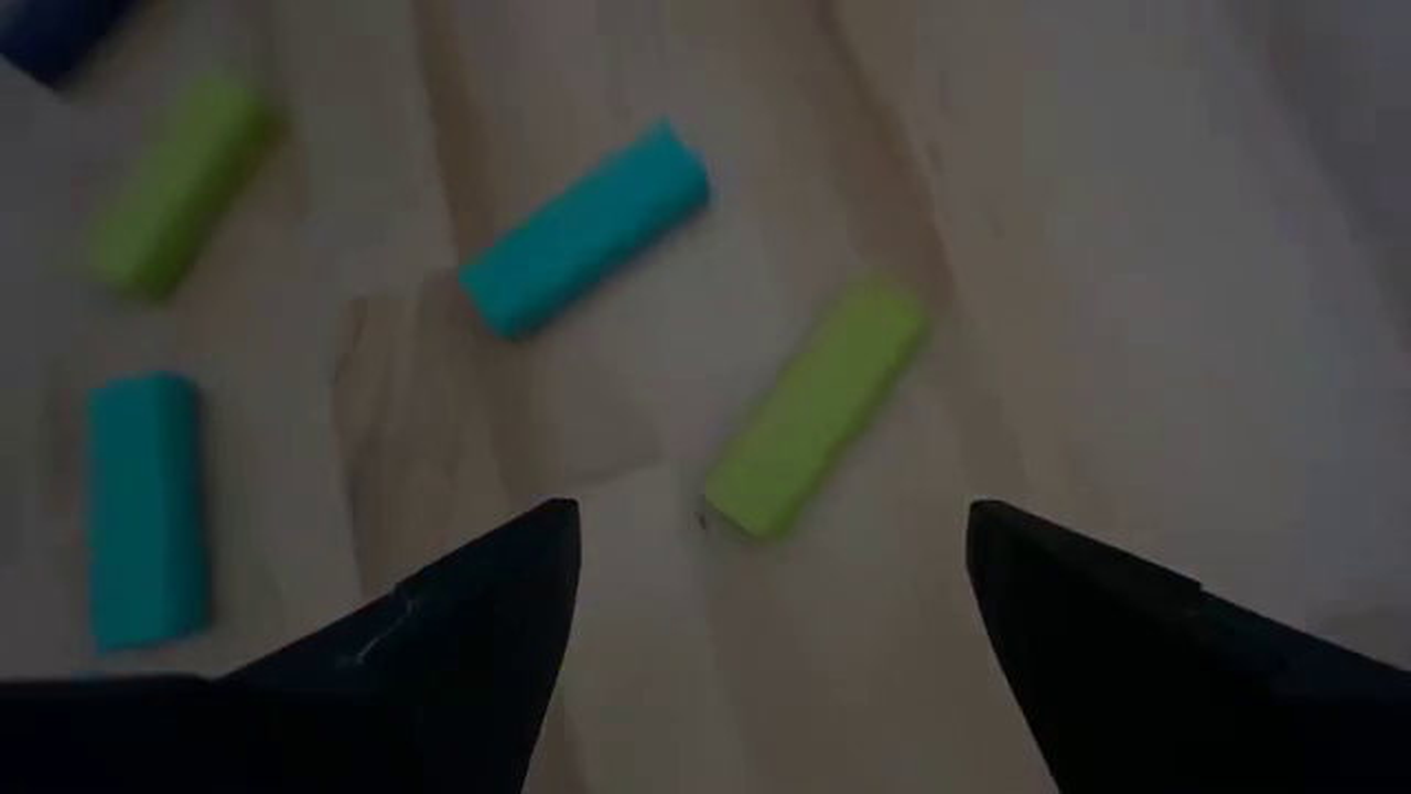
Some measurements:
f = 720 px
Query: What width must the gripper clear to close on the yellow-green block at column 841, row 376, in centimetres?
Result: 2.5 cm wide.
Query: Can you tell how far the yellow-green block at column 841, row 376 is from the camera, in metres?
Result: The camera is 0.191 m from the yellow-green block at column 841, row 376.
